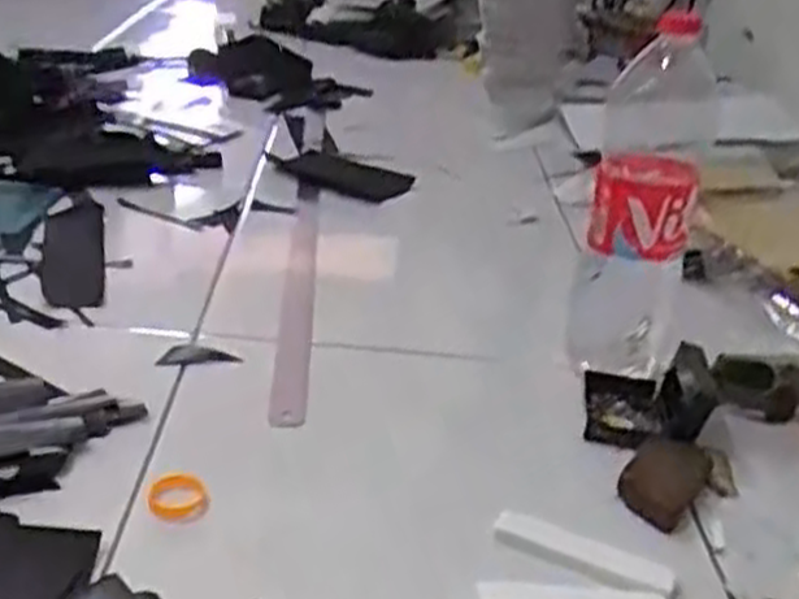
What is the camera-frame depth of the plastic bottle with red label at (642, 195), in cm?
84.1
